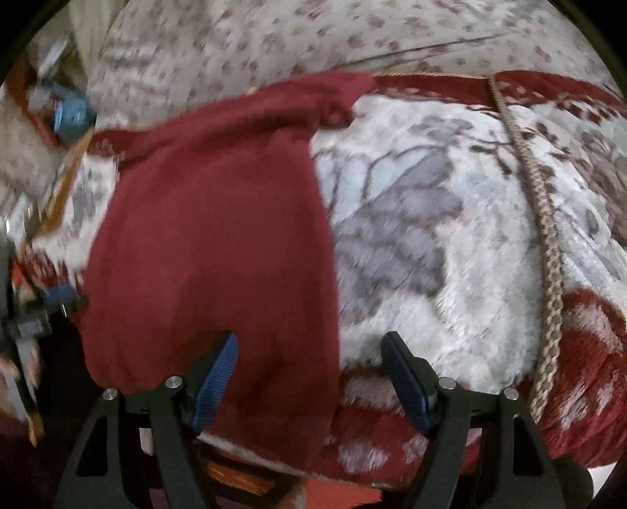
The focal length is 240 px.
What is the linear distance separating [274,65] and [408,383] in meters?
0.502

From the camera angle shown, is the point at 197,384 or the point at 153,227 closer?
the point at 197,384

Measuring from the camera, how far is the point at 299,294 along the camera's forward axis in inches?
5.22

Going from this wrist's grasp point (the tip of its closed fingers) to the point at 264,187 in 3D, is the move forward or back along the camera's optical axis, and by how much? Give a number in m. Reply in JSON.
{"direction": "forward", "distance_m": 0.034}

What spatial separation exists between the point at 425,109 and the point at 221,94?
0.419m

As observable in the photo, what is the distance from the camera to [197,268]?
0.157m

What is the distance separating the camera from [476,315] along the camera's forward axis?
0.357 feet

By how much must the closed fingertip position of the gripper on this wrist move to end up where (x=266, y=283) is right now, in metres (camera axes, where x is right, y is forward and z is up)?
(-0.026, 0.010, 0.029)

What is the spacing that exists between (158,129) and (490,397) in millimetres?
519

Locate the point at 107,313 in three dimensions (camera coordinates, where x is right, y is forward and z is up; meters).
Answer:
(-0.185, 0.161, -0.040)

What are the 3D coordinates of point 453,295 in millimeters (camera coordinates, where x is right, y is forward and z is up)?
(80, 117, -14)

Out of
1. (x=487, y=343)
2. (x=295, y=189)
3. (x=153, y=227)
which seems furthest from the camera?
(x=153, y=227)

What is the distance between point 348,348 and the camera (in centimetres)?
12.5

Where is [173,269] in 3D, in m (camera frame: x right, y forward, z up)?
(-0.103, 0.162, 0.000)

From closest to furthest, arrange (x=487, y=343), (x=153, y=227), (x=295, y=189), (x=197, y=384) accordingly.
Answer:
(x=197, y=384) → (x=487, y=343) → (x=295, y=189) → (x=153, y=227)

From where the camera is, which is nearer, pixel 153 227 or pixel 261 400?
pixel 261 400

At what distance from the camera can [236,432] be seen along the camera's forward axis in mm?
118

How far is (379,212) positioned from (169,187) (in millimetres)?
199

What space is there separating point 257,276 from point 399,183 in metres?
0.114

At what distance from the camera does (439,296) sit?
119 mm

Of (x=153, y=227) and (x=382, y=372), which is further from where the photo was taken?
(x=153, y=227)

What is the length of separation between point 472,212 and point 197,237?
0.648ft

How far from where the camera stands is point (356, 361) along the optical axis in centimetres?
12.1

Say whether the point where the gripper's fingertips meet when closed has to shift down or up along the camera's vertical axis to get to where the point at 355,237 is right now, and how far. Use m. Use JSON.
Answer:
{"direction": "up", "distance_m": 0.056}

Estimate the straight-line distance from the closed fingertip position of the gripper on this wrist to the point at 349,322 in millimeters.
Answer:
22

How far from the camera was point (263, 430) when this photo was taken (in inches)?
4.54

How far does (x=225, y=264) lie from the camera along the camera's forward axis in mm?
152
